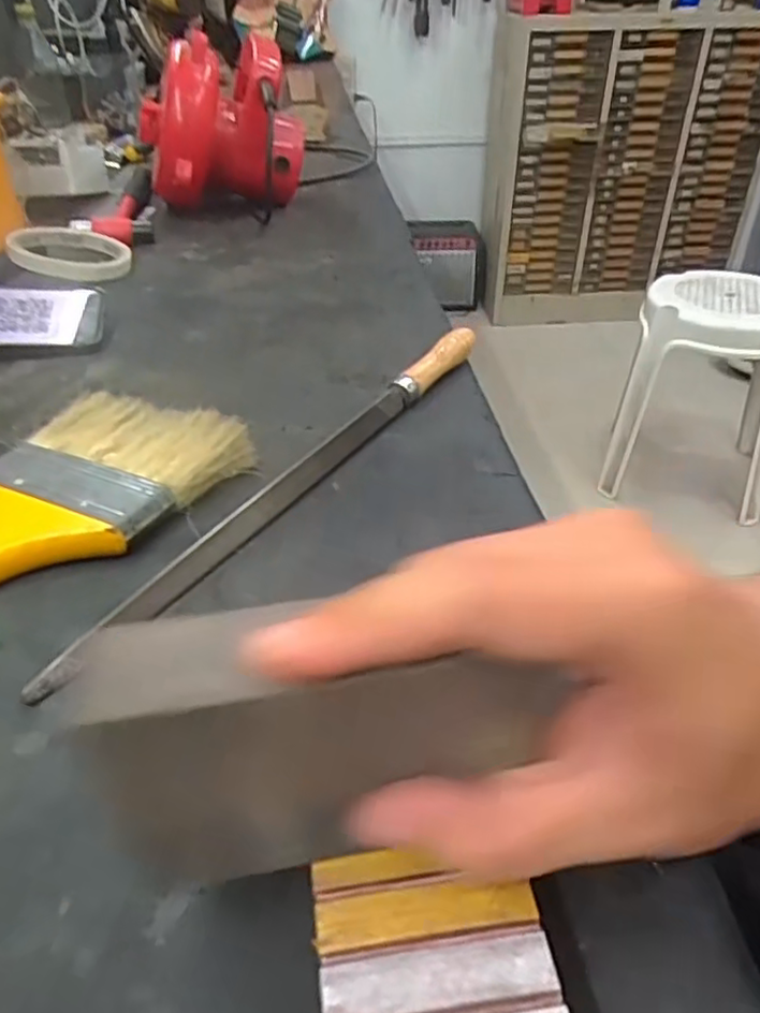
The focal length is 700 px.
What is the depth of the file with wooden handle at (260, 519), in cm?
36.6
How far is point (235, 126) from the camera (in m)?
0.67
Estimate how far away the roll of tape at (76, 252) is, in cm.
64.6
